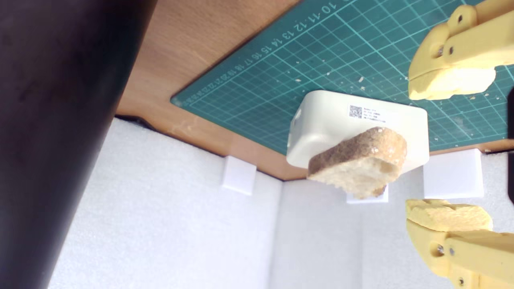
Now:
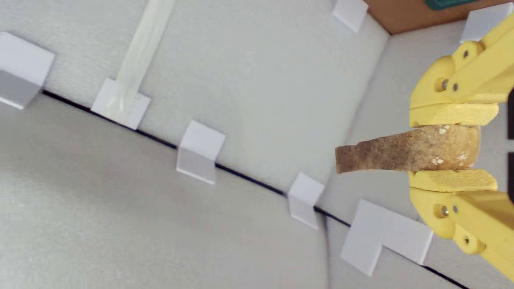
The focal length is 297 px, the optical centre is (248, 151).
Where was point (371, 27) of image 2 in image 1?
[260, 183]
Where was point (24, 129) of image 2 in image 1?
out of view
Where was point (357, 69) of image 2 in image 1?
[259, 227]
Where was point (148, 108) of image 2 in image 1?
out of view
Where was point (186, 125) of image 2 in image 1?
out of view
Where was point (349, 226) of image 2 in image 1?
out of view
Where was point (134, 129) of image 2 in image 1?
out of view
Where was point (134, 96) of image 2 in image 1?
out of view
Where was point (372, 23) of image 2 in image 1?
[259, 178]
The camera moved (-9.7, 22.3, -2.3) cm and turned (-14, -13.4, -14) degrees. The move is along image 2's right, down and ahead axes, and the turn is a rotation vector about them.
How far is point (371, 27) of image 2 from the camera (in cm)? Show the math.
In image 1: (260, 183)
Lens distortion: small
With the camera's turn undone = (260, 183) rotated by (14, 13.4, 14) degrees = (332, 121)
Shift in y = 121 - 27 = 94 px
Pixels from centre = 121 - 151 = -30 px
Depth = (focal length * move down - pixels from centre * move ahead) / shift = (297 * 22.3 - (-30) * (-2.3)) / 94 = (6623.1 - 69) / 94 = 6554.1 / 94 = 69.7 cm
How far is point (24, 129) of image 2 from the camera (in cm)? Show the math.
In image 1: out of view, so can't triangulate
Estimated depth ~ 40.7 cm
